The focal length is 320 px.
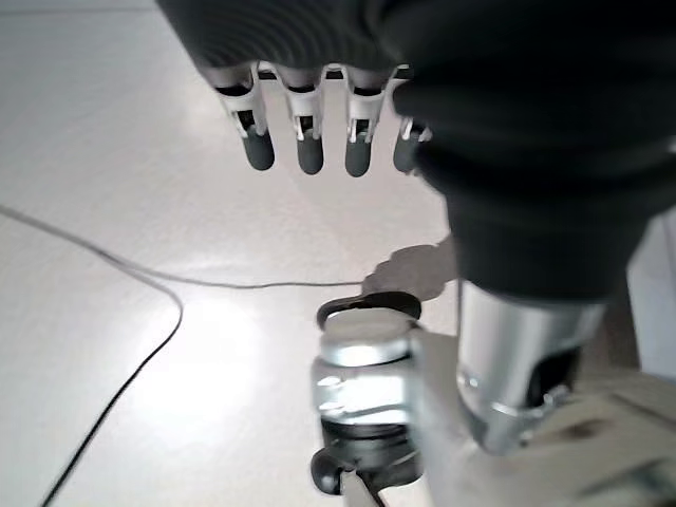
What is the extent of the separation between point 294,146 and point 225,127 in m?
0.139

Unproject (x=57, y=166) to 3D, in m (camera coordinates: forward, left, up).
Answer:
(0.630, 0.526, 0.210)

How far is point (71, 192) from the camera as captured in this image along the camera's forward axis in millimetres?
624

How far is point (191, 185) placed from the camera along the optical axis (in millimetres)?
633

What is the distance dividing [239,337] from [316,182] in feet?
1.089

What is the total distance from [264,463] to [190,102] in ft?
2.265

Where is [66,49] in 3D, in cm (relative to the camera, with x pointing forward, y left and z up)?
(66.1, 53.6, 45.6)

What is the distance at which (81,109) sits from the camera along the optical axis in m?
0.645

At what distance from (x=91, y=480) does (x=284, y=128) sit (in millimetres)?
706

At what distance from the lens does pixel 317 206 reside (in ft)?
2.089

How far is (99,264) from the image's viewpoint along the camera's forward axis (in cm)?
58.9

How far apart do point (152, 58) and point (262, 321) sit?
57.0 centimetres

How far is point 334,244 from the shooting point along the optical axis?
2.065ft

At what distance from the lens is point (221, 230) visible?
62.3 cm

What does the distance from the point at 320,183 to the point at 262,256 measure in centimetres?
18.4

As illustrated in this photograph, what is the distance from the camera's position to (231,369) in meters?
0.578

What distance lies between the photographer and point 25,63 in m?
0.654

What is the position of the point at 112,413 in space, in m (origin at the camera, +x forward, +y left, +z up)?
(0.550, 0.370, -0.230)
